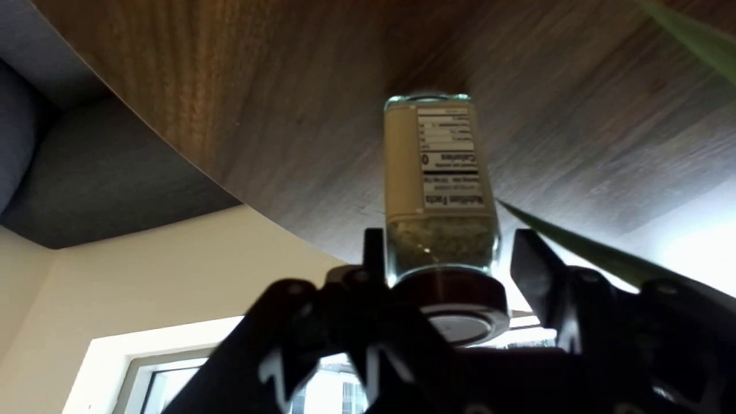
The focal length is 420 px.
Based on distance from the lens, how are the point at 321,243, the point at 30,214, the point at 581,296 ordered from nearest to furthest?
the point at 581,296, the point at 321,243, the point at 30,214

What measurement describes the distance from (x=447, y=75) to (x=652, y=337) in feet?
0.421

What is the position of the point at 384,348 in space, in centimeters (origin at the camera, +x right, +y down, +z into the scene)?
(0.3, 3.1, 9.3)

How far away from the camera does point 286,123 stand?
0.212 metres

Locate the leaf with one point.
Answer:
(575, 244)

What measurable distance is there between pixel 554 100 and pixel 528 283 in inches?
3.89

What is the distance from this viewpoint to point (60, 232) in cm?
109.7

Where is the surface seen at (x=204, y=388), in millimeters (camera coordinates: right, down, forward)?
(-32, 35, 82)

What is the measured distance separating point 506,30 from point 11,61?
44.11 inches

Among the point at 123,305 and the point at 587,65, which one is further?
the point at 123,305

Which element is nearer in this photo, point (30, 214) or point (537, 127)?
point (537, 127)

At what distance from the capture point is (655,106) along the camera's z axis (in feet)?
0.667

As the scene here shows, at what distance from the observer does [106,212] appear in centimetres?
101.8

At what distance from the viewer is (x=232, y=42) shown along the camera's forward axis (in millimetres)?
176

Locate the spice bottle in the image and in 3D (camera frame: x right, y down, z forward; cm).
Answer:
(433,156), at (2.5, -2.1, 16.8)

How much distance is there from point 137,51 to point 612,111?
0.721ft

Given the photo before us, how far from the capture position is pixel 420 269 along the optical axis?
148 millimetres

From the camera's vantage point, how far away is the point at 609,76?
19.0 cm

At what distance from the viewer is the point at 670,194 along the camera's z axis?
0.852 feet
